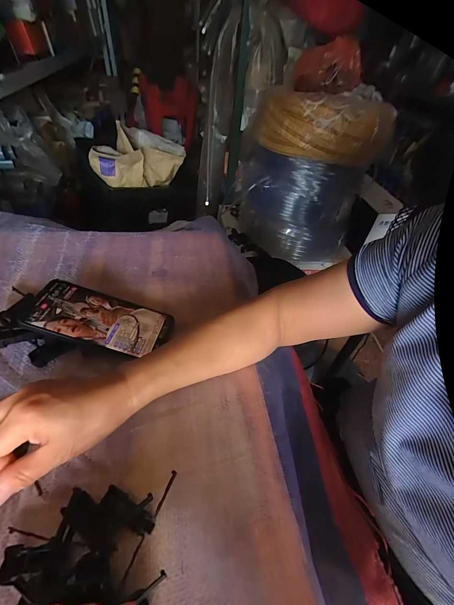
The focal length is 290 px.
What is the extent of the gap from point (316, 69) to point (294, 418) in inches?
30.49

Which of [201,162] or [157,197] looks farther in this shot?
[201,162]

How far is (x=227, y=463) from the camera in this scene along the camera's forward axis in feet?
0.90

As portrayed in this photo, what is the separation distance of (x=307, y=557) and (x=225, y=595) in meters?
0.07

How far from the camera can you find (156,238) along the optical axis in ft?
1.70

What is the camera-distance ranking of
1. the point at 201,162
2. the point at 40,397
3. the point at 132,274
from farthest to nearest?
the point at 201,162 → the point at 132,274 → the point at 40,397

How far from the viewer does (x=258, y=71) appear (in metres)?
0.86

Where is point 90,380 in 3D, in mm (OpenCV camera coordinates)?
(-123, 70, 257)

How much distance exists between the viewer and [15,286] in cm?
40.2

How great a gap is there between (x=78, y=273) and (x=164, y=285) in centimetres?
13.4

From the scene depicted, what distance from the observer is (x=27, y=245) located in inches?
18.55

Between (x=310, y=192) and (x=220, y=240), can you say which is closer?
(x=220, y=240)

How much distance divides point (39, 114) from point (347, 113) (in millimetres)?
1143

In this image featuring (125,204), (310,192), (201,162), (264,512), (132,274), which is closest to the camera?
(264,512)

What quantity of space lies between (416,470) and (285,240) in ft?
2.46

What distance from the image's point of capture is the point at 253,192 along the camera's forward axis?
0.85 m

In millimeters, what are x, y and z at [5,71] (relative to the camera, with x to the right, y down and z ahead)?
(-749, -785, 972)

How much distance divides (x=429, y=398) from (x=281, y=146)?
2.355 feet

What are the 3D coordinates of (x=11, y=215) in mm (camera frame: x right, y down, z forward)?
(-418, -168, 555)

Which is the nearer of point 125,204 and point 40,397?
point 40,397

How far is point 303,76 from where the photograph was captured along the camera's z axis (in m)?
0.71

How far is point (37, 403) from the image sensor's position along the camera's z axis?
21.5 cm

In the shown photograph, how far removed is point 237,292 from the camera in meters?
0.47
